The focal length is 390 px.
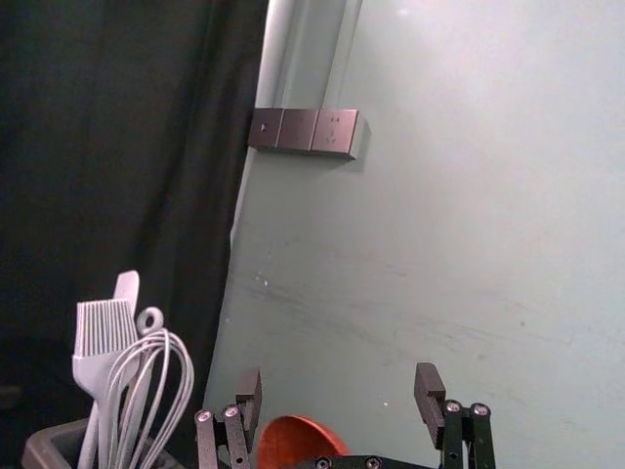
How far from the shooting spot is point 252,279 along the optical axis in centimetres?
86.7

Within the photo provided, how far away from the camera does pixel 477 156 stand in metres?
0.642

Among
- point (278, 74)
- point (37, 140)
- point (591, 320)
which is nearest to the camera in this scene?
point (591, 320)

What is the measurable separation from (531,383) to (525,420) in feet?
0.185

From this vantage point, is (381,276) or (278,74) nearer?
(381,276)

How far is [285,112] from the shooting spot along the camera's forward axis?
2.646 ft

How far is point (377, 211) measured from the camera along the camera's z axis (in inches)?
28.59

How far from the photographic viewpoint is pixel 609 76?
55.7 centimetres

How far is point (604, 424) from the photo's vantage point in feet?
1.721

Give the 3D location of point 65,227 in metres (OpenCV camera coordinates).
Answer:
(-0.452, -0.015, 0.701)

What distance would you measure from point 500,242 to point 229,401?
0.659 metres

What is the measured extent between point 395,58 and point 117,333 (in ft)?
2.290

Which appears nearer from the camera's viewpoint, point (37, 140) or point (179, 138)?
point (37, 140)

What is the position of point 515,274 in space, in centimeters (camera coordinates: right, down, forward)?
(31.7, 6.1, 59.7)

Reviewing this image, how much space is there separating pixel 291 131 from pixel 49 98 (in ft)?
1.410

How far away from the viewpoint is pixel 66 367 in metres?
0.652

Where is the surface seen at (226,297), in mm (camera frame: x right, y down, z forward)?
(-201, 146, 903)

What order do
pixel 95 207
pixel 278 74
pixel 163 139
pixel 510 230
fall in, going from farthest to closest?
pixel 278 74 → pixel 163 139 → pixel 95 207 → pixel 510 230

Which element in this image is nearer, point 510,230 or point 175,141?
point 510,230

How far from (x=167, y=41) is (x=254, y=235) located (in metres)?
0.429

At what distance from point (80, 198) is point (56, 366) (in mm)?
299

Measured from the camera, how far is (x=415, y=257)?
681mm

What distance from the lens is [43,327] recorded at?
0.719 meters
